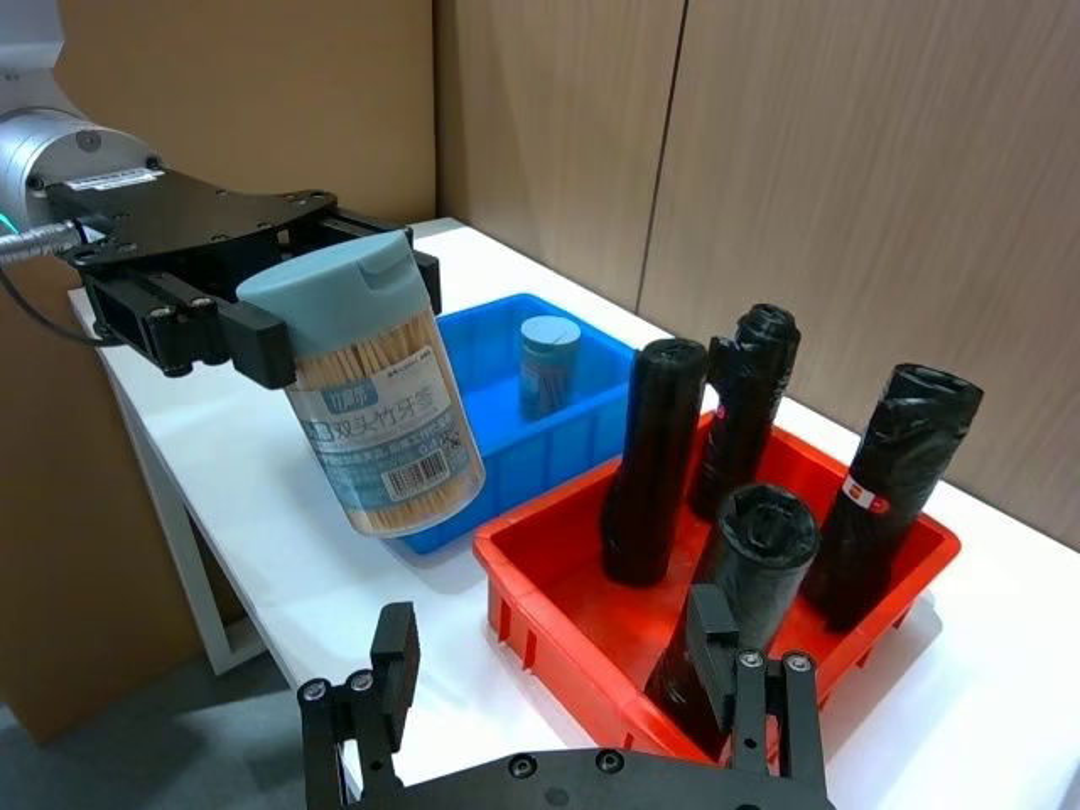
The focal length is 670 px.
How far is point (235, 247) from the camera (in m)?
0.204
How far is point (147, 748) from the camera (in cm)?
95.1
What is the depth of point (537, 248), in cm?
85.9
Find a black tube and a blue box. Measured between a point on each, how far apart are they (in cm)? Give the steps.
Black tube: pixel (643, 502), depth: about 39.3 cm
Blue box: pixel (530, 456), depth: about 46.4 cm
Gap in the image plane: about 7.1 cm
Depth gap = 46.4 - 39.3 = 7.1 cm
Straight-line distance = sqrt(gap in the image plane^2 + depth gap^2) = sqrt(7.1^2 + 7.1^2) = 10.0 cm
